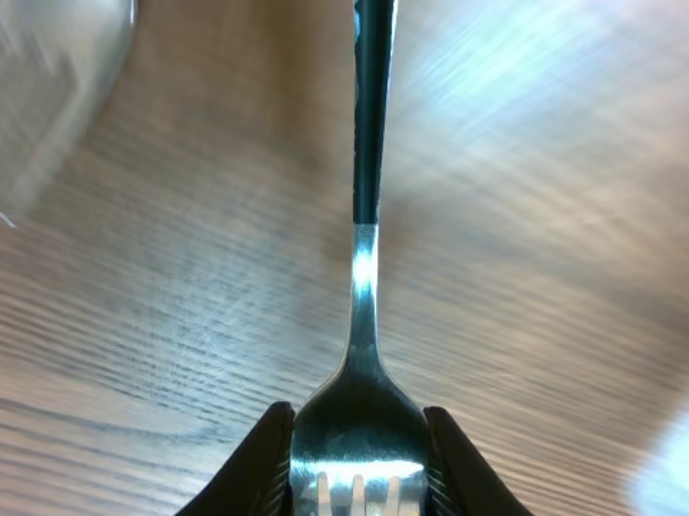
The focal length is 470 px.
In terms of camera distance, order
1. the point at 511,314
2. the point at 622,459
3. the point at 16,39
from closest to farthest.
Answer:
the point at 16,39, the point at 511,314, the point at 622,459

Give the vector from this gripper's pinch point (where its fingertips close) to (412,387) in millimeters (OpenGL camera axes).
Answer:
(18, -6, -47)

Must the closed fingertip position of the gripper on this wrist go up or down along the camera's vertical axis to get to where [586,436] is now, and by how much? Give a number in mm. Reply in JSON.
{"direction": "down", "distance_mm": 25}

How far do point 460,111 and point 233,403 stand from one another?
0.105m

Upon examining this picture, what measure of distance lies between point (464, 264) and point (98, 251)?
9.7cm

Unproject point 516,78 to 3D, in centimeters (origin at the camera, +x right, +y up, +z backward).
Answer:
(4.0, 4.2, -10.8)

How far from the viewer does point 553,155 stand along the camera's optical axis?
115 millimetres

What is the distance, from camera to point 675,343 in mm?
137

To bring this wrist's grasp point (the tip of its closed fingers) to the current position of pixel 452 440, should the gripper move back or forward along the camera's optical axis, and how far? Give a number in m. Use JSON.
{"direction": "back", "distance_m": 0.020}

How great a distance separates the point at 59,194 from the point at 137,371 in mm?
54

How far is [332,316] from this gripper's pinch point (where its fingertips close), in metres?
0.041

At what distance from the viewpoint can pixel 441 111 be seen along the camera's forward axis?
0.111 meters

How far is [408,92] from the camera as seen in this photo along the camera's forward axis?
109mm

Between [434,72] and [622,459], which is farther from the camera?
[622,459]

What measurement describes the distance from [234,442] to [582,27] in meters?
0.149

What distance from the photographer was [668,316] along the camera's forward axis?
0.438 ft

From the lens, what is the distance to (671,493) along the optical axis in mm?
161

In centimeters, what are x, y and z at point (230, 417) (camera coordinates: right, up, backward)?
(-3.5, -4.9, -14.4)

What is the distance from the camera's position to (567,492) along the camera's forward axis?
160mm

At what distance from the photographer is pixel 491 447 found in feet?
0.496

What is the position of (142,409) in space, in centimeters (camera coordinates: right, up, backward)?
(-6.1, -4.6, -14.3)

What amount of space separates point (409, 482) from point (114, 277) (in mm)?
92

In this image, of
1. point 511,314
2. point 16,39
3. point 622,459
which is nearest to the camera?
point 16,39

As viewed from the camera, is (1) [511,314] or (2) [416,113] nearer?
(2) [416,113]

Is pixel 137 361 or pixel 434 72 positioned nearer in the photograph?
pixel 434 72

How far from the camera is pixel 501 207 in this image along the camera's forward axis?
0.120 m
